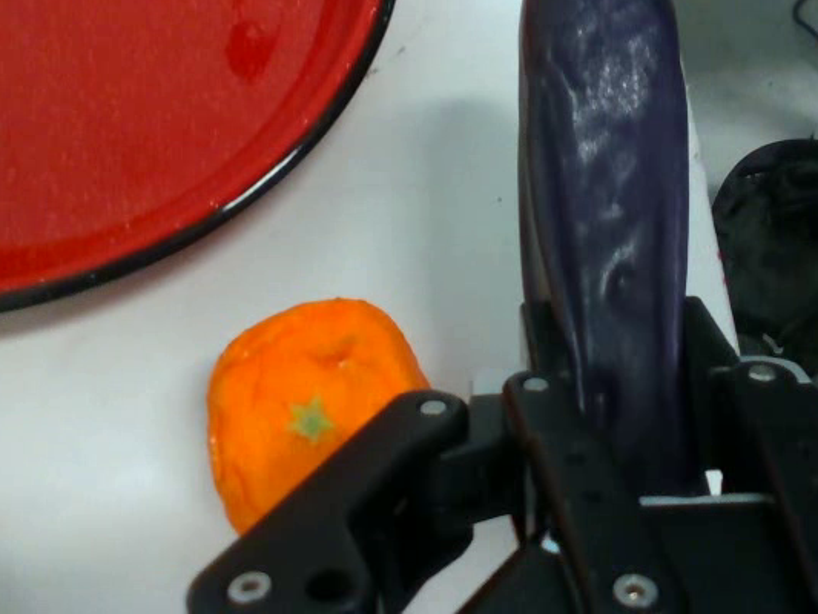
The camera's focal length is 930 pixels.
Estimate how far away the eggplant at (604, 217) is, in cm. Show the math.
True size ≈ 3.4 cm
Endpoints: (521, 217), (686, 217)
Apparent size = 686 - 521 = 165 px
Depth = focal length · true size / apparent size = 930 · 3.4 / 165 = 19.2 cm
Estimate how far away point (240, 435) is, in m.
0.20
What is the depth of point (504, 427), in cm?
14.9
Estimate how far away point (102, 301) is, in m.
0.26
